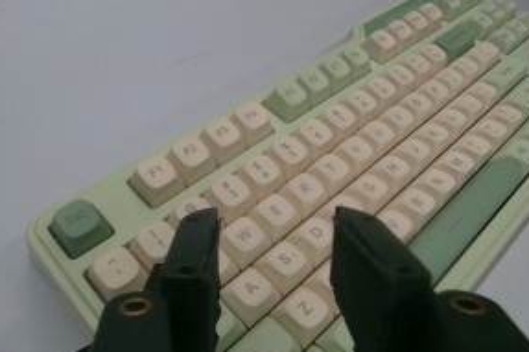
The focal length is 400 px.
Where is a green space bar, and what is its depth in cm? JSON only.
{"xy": [458, 223], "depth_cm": 17.2}
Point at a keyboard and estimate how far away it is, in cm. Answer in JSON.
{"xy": [424, 129], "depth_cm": 20.7}
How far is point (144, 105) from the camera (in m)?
0.255
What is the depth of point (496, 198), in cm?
18.4
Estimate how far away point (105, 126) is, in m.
0.242
